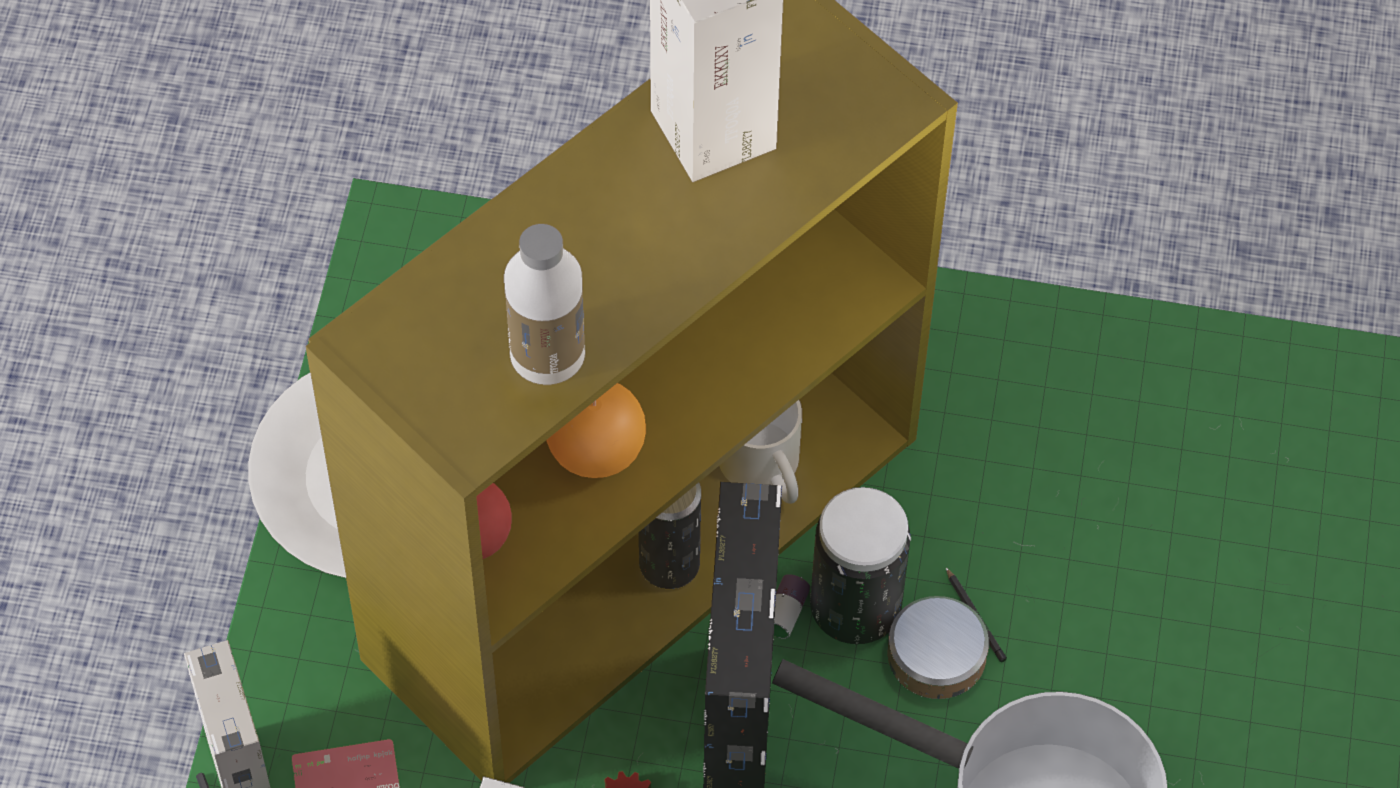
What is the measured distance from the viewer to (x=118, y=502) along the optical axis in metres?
3.73

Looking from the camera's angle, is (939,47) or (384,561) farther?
(939,47)

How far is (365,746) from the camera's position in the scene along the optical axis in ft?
9.57

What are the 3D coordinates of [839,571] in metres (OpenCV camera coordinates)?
(0.116, 0.147, 2.860)

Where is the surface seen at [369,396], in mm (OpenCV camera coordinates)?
(-239, 2, 2491)

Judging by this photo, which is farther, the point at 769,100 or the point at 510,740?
the point at 510,740

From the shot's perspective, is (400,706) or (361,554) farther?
(400,706)

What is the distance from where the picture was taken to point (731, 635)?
8.681 ft

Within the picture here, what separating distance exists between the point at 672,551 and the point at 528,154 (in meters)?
1.14

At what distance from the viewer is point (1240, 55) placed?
13.282 ft

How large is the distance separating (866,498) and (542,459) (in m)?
0.29

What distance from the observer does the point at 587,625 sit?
296.4cm

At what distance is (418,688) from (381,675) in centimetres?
7.7

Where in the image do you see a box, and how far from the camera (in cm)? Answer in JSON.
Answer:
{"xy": [741, 635], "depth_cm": 264.6}

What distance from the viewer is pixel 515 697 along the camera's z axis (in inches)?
115.32

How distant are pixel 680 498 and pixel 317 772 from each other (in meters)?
0.39

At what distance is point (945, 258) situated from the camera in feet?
12.80

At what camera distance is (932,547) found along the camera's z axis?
9.901 ft
